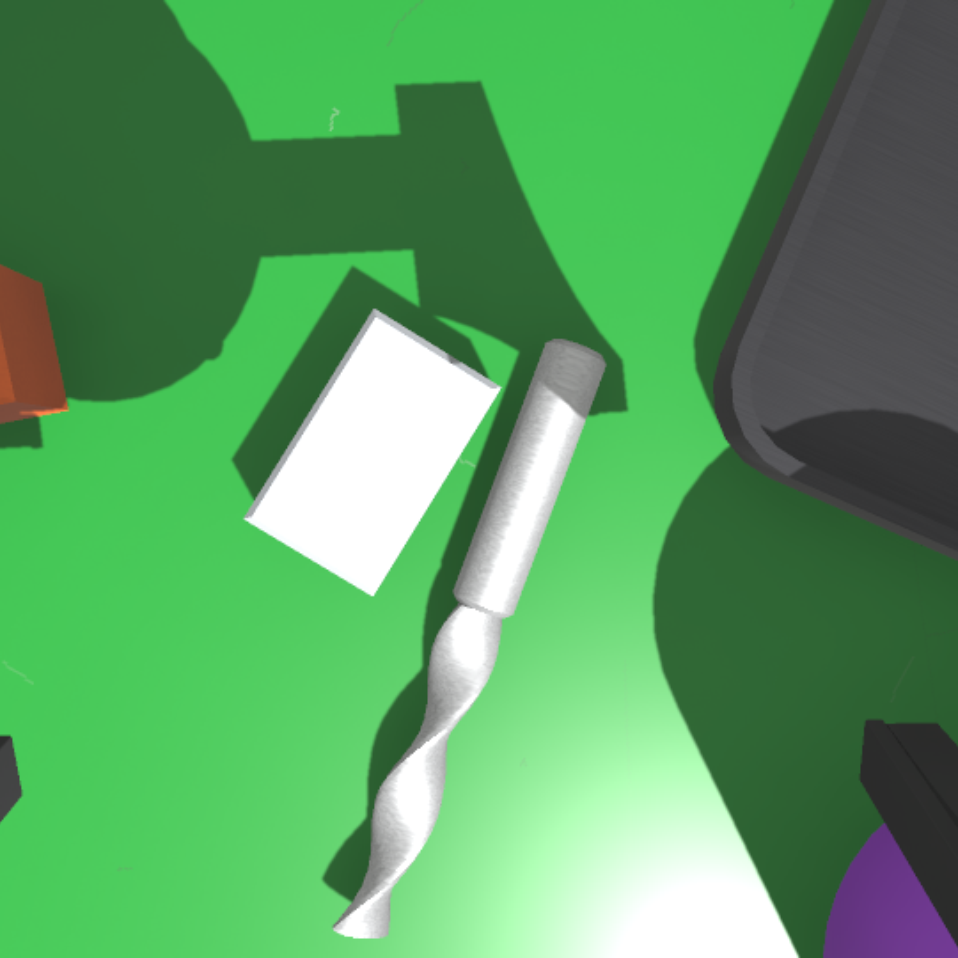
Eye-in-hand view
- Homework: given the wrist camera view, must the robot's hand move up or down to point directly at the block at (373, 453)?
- up
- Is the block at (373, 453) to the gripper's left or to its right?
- left
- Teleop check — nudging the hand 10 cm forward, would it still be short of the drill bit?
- no
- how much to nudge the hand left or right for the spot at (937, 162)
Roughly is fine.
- right by 9 cm
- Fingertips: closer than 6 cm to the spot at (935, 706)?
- no
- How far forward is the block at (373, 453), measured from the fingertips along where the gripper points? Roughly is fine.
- 6 cm
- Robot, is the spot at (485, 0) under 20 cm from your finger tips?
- yes
